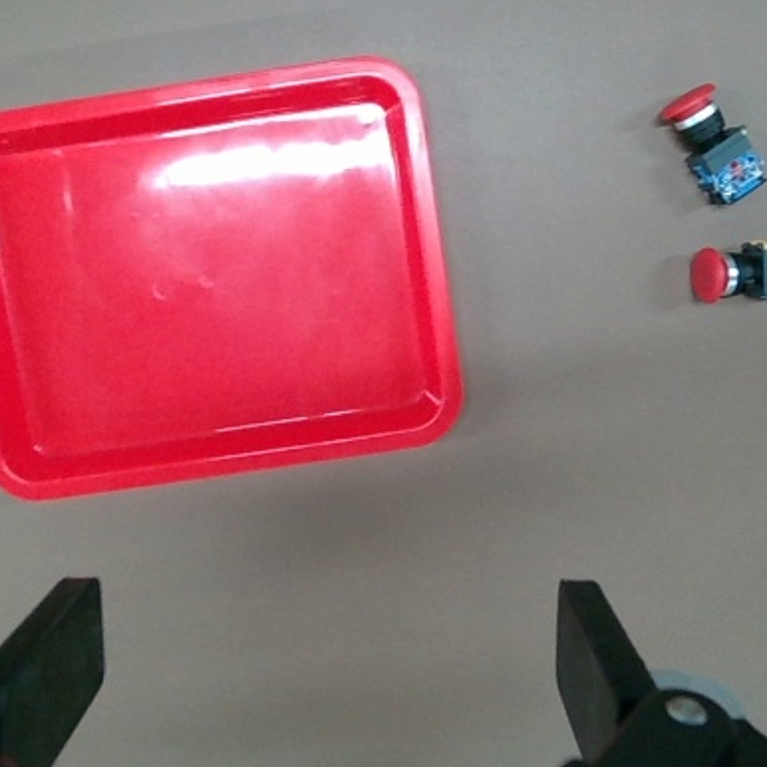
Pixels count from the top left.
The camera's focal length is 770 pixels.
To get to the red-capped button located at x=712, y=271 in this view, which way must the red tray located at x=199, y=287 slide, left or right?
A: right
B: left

A: right

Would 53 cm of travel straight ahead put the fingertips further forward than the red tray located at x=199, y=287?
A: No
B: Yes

B: Yes

